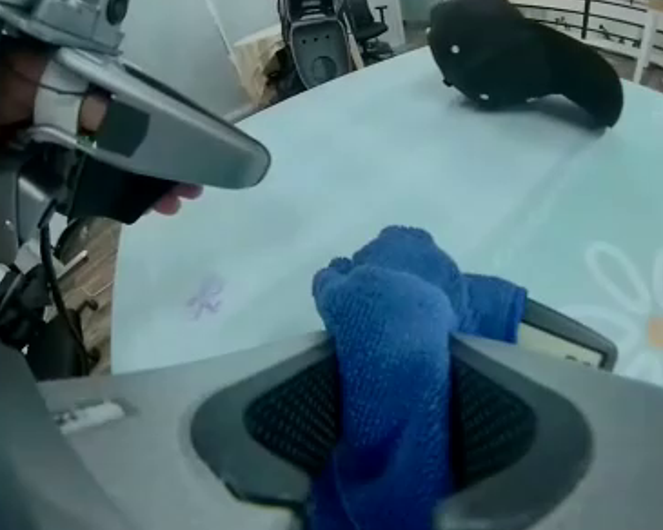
Please determine how far apart the surface at (558, 46) and the surface at (224, 51) are. No need to be exact. Write numbers in words.

Three hundred two centimetres.

Looking at this photo, is the surface at (384, 28) or the surface at (260, 35) farther from where the picture was taken?

The surface at (384, 28).

Guess how far the surface at (327, 235) is from the lens. No need to be exact. Write numbers in words.

Twenty-four centimetres.

Estimate the camera's range to the surface at (638, 322). No need to be exact. Write numbers in words.

Eleven centimetres.

Could you estimate how far the surface at (558, 46) is from the camera? No need to be exact. Write numbers in words.

Fourteen centimetres.

